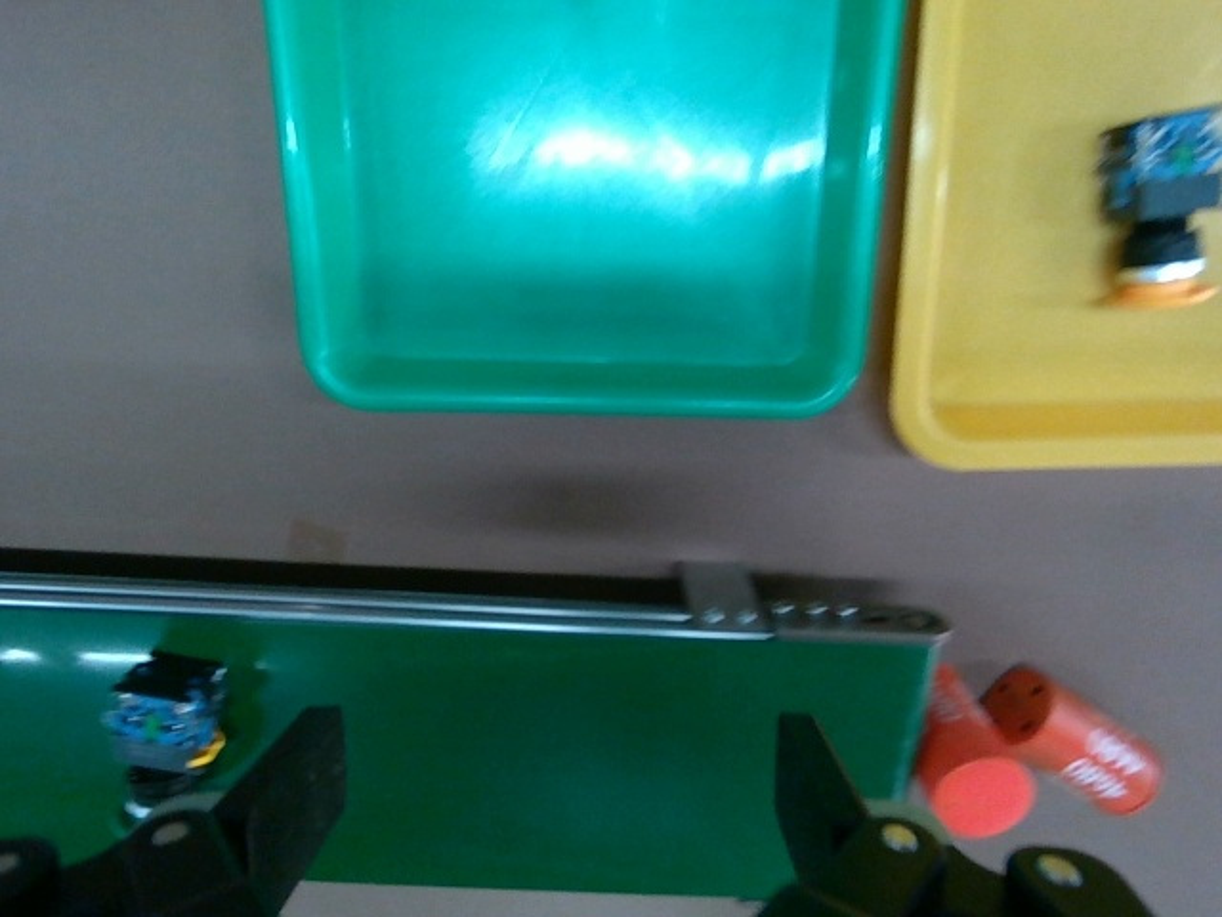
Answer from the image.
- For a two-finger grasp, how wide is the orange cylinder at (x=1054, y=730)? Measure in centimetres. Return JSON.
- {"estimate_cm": 4.0}
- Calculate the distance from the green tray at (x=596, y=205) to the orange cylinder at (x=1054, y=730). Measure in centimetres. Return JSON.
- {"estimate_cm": 34.4}
